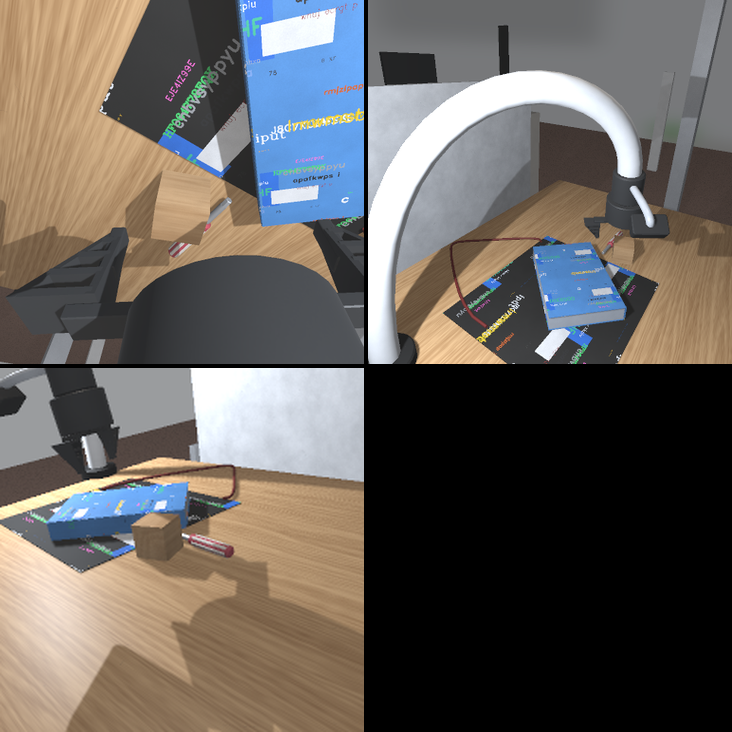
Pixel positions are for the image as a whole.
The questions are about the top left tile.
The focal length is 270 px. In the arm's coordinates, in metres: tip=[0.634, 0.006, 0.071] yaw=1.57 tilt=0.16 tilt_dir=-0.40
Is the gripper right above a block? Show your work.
Block: pixel (181, 208)
Where the gripper would land: (217, 119)
Offset right in the picture ≈ -0.032 m
Offset up in the picture ≈ -0.062 m
Picture right, in the arm's axes = (cos(yaw), sin(yaw)) = (cos(1.57), sin(1.57)) = (0.001, 1.000)
Picture up, in the arm's axes = (-sin(yaw), cos(yaw)) = (-1.000, 0.001)
Move = offset right × picture right + offset up × picture up = -0.032 × (0.001, 1.000) + (-0.062) × (-1.000, 0.001) = (0.062, -0.032) m
New position = tip + move = (0.634, 0.006) + (0.062, -0.032) = (0.696, -0.026) m
Distance to move = √(0.062² + (-0.032)²) = 0.070 m
Lined up (within 0.02 m)? 0.070 ≥ 0.02, so no
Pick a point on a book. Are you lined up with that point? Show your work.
Book: pixel (343, 105)
Where the gripper would land: (217, 119)
Offset right in the picture ≈ 0.085 m
Offset up in the picture ≈ 0.027 m
Picture right, in the arm's axes = (cos(yaw), sin(yaw)) = (cos(1.57), sin(1.57)) = (0.001, 1.000)
Picture up, in the arm's axes = (-sin(yaw), cos(yaw)) = (-1.000, 0.001)
Move = offset right × picture right + offset up × picture up = 0.085 × (0.001, 1.000) + 0.027 × (-1.000, 0.001) = (-0.027, 0.085) m
New position = tip + move = (0.634, 0.006) + (-0.027, 0.085) = (0.607, 0.091) m
Distance to move = √((-0.027)² + 0.085²) = 0.089 m
Lined up (within 0.02 m)? 0.089 ≥ 0.02, so no
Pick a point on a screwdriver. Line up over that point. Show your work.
Screwdriver: pixel (181, 247)
Where the gripper would land: (217, 119)
Offset right in the picture ≈ -0.043 m
Offset up in the picture ≈ -0.166 m
Picture right, in the arm's axes = (cos(yaw), sin(yaw)) = (cos(1.57), sin(1.57)) = (0.001, 1.000)
Picture up, in the arm's axes = (-sin(yaw), cos(yaw)) = (-1.000, 0.001)
Move = offset right × picture right + offset up × picture up = -0.043 × (0.001, 1.000) + (-0.166) × (-1.000, 0.001) = (0.166, -0.043) m
New position = tip + move = (0.634, 0.006) + (0.166, -0.043) = (0.800, -0.037) m
Distance to move = √(0.166² + (-0.043)²) = 0.171 m
Lined up to begin with (within 0.02 m)? 0.171 ≥ 0.02, so no
